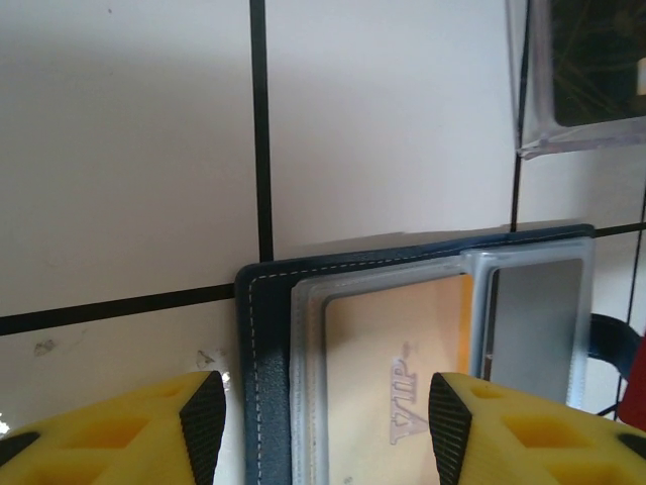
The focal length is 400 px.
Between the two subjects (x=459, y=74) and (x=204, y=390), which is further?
(x=459, y=74)

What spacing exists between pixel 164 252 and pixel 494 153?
0.372ft

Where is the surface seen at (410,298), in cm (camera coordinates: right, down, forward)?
(2.6, 1.6, 11.8)

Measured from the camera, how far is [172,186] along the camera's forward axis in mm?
91

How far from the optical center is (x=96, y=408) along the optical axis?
7.2cm

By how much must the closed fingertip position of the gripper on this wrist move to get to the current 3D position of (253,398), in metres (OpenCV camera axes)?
(-0.019, 0.006, 0.011)

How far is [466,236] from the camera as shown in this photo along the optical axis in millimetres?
140

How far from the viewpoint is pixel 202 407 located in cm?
8.0

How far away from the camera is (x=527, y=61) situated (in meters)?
0.14

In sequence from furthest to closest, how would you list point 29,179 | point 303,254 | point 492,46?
point 492,46 → point 303,254 → point 29,179

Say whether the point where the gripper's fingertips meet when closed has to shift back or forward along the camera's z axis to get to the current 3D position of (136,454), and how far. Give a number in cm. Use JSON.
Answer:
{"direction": "back", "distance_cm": 3.6}

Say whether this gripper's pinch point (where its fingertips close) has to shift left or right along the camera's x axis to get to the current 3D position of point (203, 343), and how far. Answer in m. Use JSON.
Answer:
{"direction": "left", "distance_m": 0.031}

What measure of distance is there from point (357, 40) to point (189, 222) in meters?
0.07

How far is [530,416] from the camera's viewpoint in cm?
7.0

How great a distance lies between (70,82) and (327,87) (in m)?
0.06

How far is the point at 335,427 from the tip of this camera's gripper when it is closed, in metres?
0.03

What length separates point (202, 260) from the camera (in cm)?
9.7

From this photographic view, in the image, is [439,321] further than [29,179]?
Yes

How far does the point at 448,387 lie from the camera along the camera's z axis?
0.265 feet

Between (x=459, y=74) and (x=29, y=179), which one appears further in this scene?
(x=459, y=74)

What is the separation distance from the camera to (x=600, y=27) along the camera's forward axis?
128 mm

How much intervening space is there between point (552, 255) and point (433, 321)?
0.211 feet

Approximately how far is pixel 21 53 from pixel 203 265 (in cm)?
5.5

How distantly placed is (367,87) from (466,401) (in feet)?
0.28

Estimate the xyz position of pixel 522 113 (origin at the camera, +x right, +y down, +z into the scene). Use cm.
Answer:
(7.3, -4.8, 14.4)

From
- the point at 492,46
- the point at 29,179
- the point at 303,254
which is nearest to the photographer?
the point at 29,179

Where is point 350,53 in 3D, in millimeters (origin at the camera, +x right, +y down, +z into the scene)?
(8, -52, 108)
